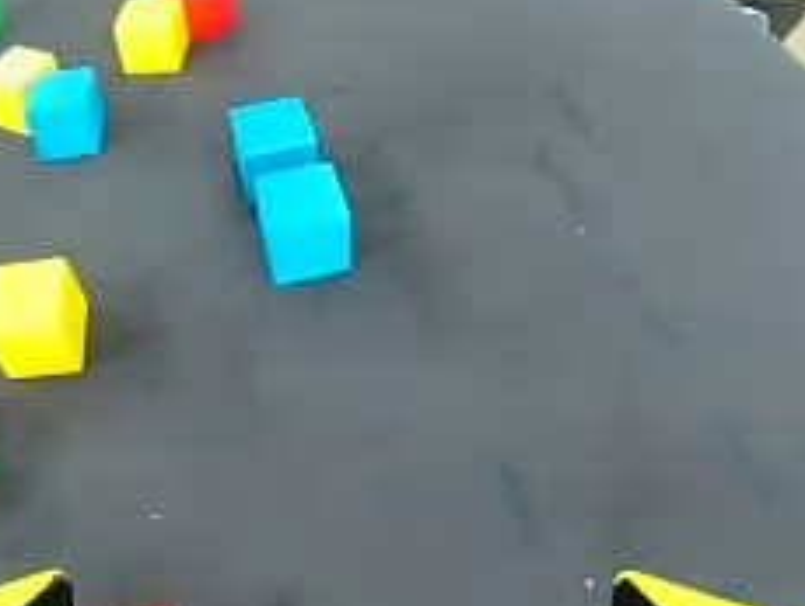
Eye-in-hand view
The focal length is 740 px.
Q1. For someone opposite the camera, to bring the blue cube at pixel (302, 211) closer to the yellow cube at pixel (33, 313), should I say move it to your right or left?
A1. right

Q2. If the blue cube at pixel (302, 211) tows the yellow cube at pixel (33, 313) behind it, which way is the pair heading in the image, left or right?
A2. right

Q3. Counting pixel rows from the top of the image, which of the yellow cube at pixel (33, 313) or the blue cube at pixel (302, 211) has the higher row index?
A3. the yellow cube

